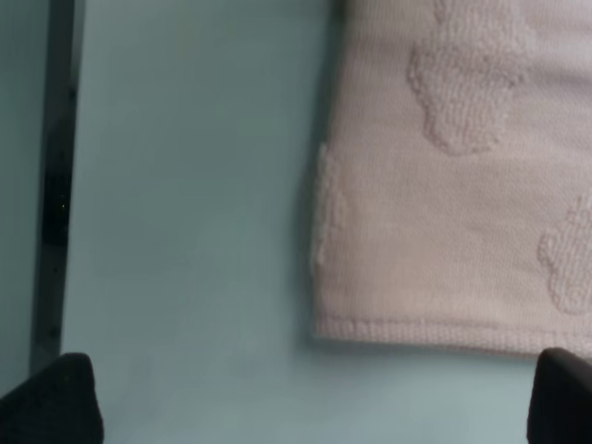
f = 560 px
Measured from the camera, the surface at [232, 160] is 161mm away.
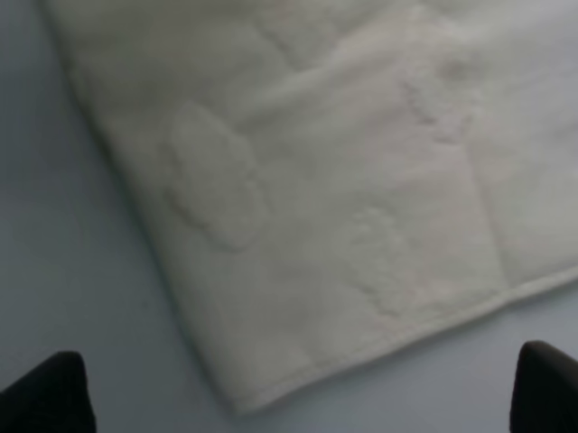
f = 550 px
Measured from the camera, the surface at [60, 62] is 185mm away.
